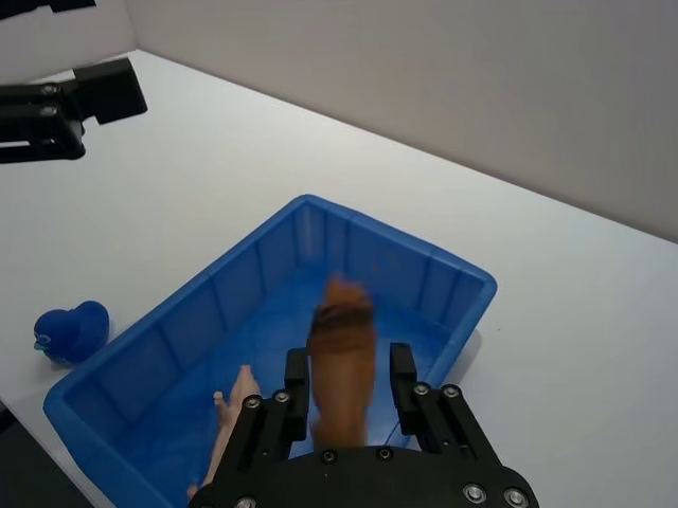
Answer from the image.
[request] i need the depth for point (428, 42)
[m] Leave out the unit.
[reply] 0.481
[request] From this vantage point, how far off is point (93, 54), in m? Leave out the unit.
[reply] 0.743
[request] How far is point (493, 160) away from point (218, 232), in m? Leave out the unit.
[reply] 0.340
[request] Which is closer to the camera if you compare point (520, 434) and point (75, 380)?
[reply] point (75, 380)
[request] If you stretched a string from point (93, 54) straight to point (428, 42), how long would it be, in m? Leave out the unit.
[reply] 0.614
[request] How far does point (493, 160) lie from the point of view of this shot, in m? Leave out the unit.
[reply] 0.515
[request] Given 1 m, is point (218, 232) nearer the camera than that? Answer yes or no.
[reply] yes
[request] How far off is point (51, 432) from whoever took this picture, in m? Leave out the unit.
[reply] 0.291
